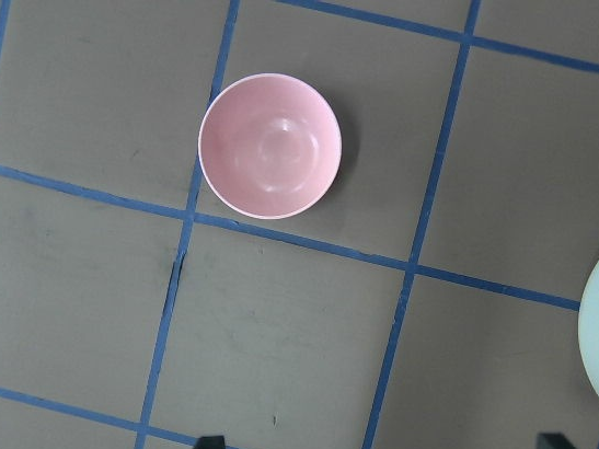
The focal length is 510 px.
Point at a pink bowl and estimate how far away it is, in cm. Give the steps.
Location: (271, 145)
Edges: (269, 73), (269, 218)
Size in the image = 218 − 73 = 145 px
Actual size ≈ 13.4 cm
Distance from the camera = focal length × actual size / size in the image = 510 × 13.4 / 145 = 47.1 cm
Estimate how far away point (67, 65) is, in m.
0.53
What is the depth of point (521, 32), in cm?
51.1
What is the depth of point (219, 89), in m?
0.53
